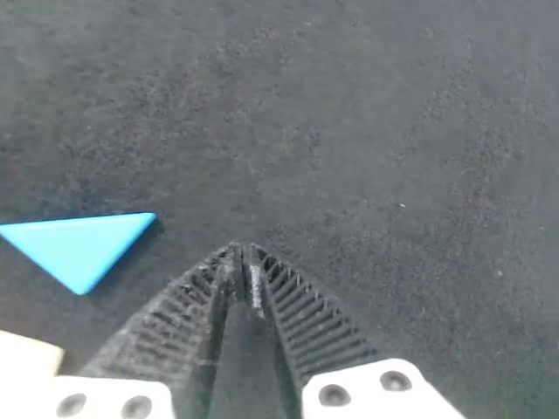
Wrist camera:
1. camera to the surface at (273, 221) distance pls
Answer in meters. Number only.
0.147
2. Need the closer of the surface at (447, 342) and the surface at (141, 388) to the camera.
surface at (141, 388)
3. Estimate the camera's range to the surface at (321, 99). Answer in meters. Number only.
0.154
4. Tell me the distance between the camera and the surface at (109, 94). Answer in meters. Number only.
0.141
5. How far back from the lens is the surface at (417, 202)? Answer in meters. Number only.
0.157
